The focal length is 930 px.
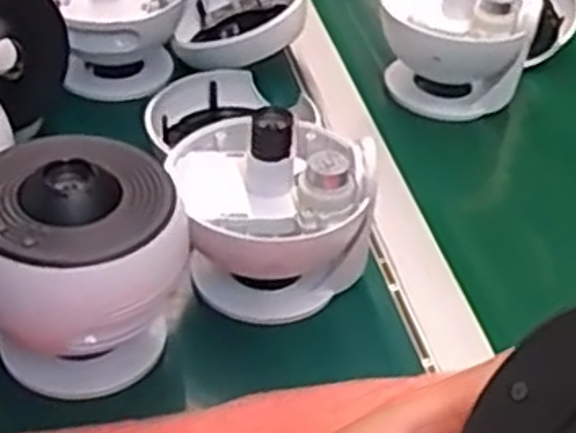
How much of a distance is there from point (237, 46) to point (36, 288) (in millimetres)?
332

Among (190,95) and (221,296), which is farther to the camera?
(190,95)

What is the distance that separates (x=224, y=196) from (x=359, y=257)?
0.295 feet

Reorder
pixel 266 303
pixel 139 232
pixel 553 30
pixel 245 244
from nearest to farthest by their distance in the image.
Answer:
pixel 139 232 < pixel 245 244 < pixel 266 303 < pixel 553 30

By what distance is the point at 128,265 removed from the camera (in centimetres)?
44.2

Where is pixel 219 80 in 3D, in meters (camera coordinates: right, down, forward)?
(-0.051, -0.100, 0.687)

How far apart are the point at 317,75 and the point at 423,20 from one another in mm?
116

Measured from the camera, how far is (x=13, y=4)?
61.1cm

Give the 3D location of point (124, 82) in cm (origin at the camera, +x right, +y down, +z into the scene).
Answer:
(-12.9, -10.6, 73.8)

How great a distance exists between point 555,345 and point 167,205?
0.854ft

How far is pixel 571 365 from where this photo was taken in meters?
0.24

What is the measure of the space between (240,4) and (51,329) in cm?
42.5

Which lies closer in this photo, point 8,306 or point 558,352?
point 558,352

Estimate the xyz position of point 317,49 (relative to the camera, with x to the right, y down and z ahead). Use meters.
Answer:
(0.024, -0.139, 0.785)

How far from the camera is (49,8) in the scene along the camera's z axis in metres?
0.66

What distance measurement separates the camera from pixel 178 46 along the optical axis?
0.74 meters

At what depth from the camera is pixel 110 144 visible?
1.626 ft

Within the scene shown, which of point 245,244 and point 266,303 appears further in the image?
point 266,303

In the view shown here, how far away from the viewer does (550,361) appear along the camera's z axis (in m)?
0.25

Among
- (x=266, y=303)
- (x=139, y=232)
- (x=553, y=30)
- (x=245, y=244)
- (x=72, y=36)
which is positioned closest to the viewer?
(x=139, y=232)

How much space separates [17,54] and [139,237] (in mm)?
234

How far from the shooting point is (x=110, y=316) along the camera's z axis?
1.476 ft

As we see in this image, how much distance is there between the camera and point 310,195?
20.23 inches
